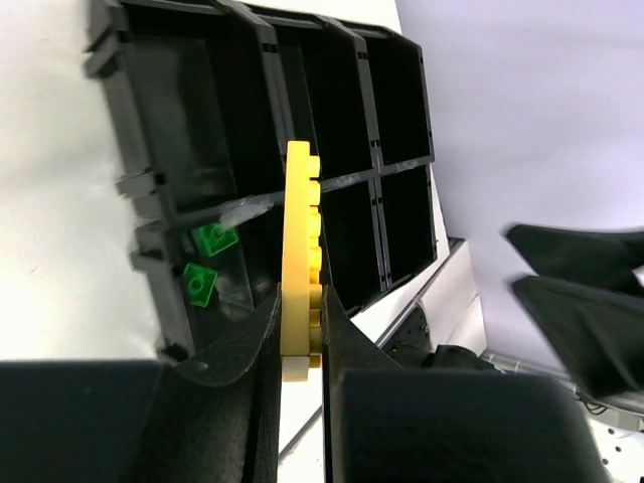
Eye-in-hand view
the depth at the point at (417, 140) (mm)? Approximately 502 millimeters.
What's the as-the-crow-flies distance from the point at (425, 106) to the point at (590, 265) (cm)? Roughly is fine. Approximately 29 centimeters.
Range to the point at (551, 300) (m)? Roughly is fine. Approximately 0.21 meters.
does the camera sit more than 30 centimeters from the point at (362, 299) Yes.
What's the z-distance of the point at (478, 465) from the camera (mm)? Approximately 30 millimeters.
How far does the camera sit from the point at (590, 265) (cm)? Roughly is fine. Approximately 27 centimeters.
